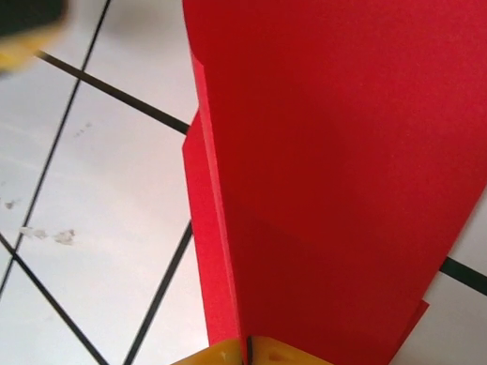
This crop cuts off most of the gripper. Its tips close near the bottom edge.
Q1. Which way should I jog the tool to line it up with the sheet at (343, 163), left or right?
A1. Right

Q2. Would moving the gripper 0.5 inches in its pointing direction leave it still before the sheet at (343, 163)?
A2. Yes

